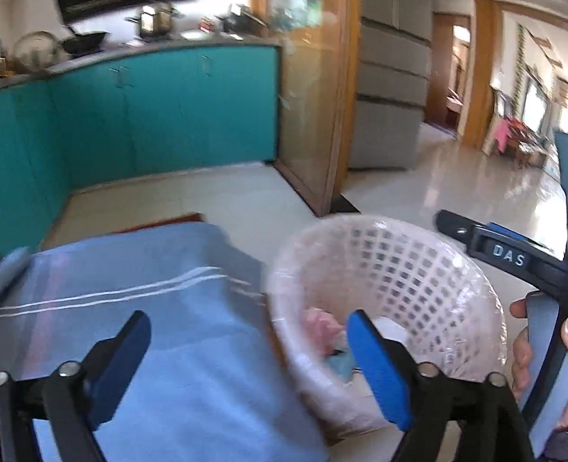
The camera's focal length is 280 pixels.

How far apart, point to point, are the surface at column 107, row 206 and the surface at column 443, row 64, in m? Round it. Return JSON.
{"result_m": 5.3}
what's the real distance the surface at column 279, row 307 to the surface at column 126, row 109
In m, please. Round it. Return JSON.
{"result_m": 1.4}
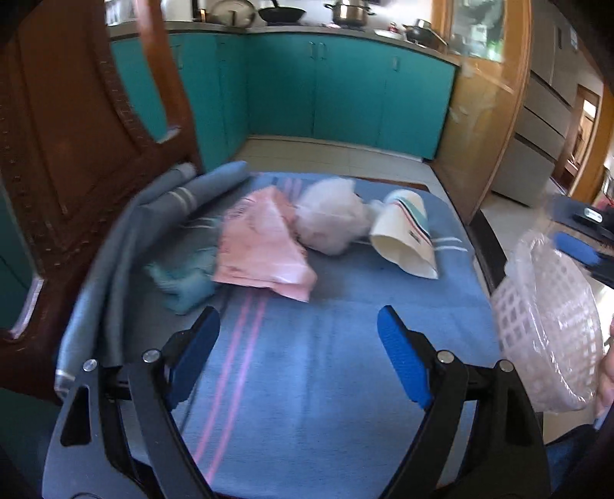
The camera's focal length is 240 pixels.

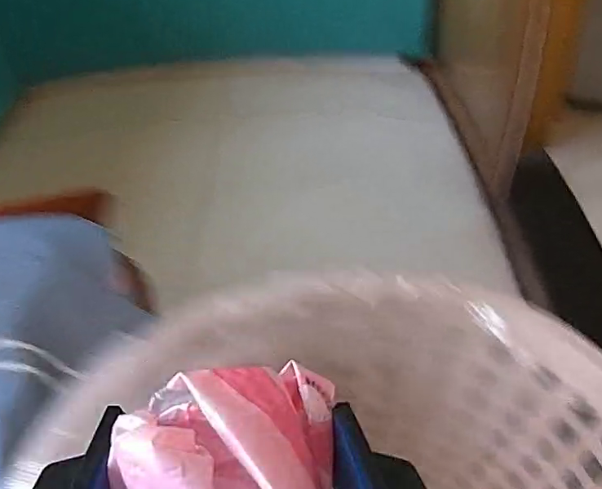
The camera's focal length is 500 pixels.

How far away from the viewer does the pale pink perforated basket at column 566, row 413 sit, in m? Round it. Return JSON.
{"result_m": 0.2}
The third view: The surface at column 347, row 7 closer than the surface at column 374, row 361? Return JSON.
{"result": false}
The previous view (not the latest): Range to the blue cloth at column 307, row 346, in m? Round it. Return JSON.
{"result_m": 0.2}
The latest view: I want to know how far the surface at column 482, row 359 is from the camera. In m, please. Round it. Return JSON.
{"result_m": 0.2}
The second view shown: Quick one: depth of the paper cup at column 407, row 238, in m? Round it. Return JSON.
{"result_m": 0.2}
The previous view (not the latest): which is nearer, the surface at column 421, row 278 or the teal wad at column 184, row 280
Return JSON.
{"result": "teal wad at column 184, row 280"}
